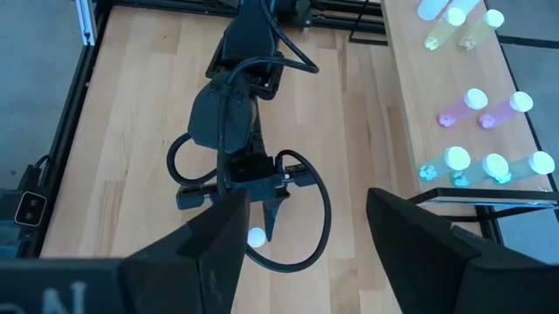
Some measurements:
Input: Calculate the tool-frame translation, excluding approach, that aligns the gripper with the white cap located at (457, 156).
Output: right by 18.8 cm, then down by 5.7 cm
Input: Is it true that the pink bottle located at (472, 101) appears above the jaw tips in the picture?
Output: yes
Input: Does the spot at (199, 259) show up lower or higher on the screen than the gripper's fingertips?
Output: lower
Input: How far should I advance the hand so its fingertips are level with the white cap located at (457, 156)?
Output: 19.7 cm
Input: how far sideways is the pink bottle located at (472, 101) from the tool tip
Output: right by 22.8 cm
